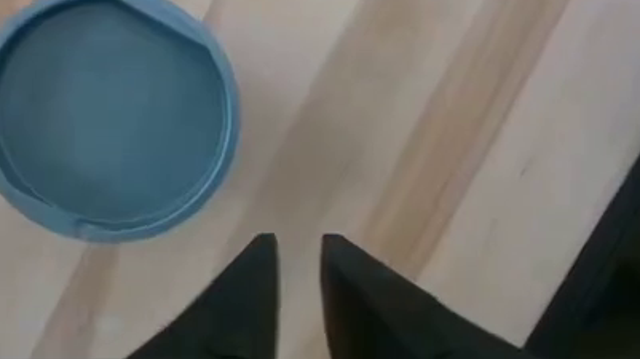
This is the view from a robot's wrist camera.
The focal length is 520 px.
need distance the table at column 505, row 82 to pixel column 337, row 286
16.0cm
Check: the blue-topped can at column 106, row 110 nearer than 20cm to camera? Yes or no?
yes
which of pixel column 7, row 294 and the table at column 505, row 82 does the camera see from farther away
the table at column 505, row 82
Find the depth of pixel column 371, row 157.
20.9cm
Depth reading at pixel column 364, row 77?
20.1cm
